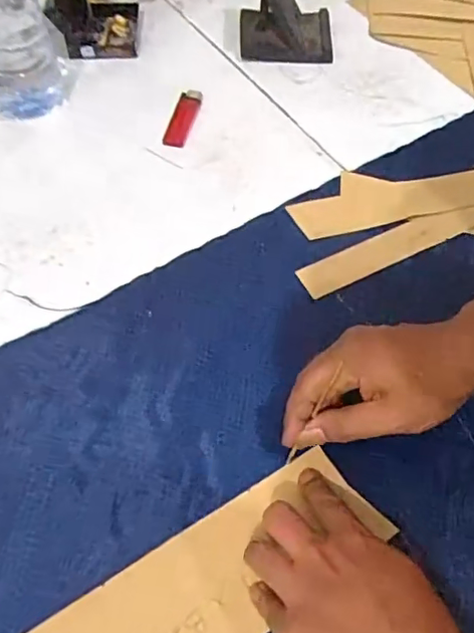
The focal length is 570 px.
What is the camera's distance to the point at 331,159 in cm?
58.9

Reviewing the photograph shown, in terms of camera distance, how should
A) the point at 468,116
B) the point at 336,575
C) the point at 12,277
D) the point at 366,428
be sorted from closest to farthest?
the point at 336,575
the point at 366,428
the point at 12,277
the point at 468,116

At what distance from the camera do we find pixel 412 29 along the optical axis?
70.3 cm

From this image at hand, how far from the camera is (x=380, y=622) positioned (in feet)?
0.92

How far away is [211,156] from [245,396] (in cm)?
27.4

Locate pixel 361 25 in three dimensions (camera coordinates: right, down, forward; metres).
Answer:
(0.161, -0.375, 0.718)

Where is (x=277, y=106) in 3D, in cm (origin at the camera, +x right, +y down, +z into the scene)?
(4.7, -23.9, 63.7)

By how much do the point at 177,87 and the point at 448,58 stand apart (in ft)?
1.08

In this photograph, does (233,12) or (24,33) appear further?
(233,12)

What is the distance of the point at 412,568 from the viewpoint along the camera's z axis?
1.006 feet

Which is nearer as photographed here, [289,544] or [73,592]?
[289,544]

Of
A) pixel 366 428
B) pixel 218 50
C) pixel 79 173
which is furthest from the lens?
pixel 218 50

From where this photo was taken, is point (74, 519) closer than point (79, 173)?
Yes

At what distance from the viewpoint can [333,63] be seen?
66.8 centimetres

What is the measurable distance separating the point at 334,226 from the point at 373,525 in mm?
274

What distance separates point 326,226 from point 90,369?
0.25 metres

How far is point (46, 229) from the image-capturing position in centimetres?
53.9

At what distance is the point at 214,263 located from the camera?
1.693 feet

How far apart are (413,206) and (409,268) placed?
76mm

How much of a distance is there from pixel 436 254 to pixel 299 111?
234 millimetres

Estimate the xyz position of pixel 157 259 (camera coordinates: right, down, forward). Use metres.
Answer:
(-0.072, -0.053, 0.525)

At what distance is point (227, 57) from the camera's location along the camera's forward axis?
2.256 feet

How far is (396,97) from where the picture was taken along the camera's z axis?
2.087ft
